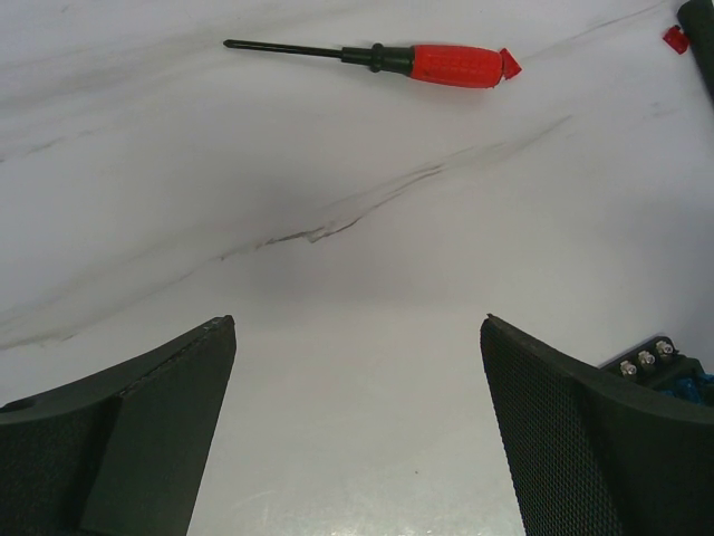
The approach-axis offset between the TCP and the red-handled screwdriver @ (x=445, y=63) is 17.7 centimetres.
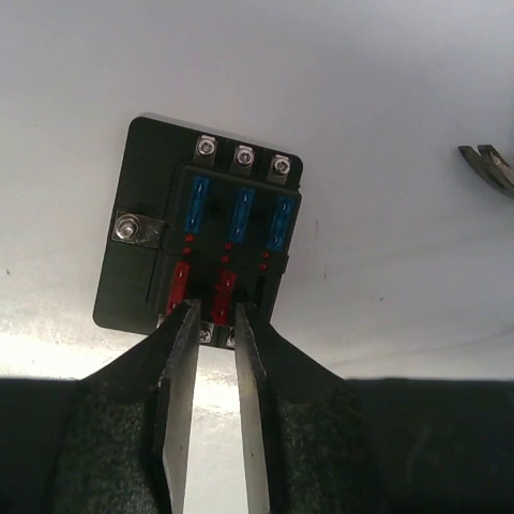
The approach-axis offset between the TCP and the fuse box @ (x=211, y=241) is 2.2 centimetres.
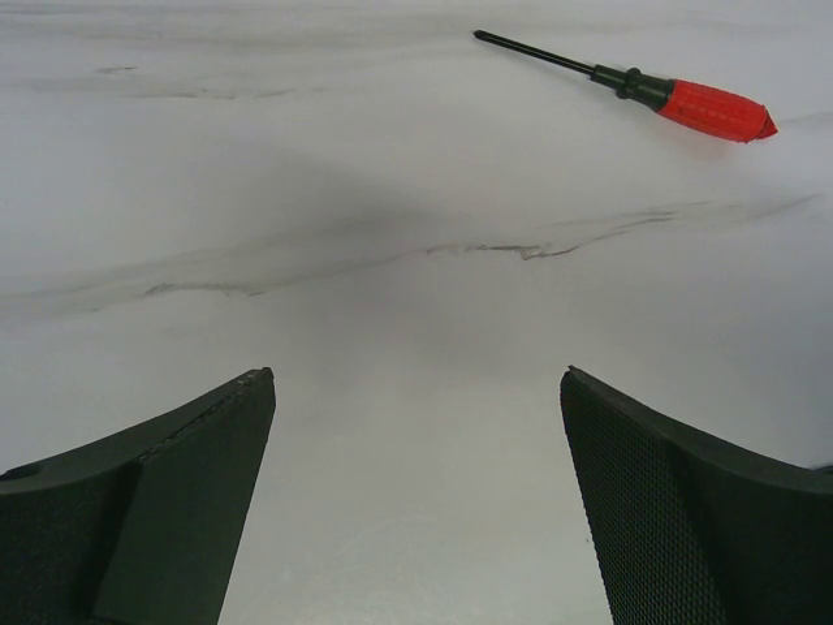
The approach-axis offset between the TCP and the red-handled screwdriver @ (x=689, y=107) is 17.9 centimetres.
